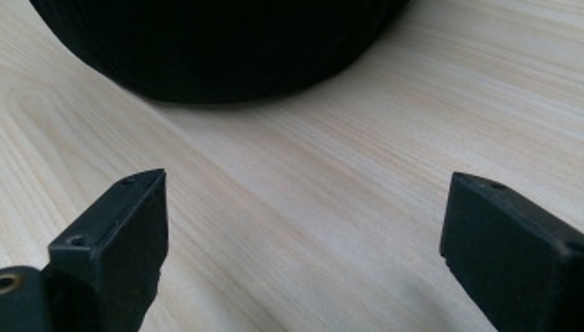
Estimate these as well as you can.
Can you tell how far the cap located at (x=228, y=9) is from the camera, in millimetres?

132 millimetres

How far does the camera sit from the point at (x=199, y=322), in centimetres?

11.7 centimetres

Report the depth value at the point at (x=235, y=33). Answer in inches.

5.5 inches

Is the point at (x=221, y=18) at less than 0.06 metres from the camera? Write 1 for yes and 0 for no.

0

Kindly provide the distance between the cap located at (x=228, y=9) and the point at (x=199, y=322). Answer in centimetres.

10.2 centimetres

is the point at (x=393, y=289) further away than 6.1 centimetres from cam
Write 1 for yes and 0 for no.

1

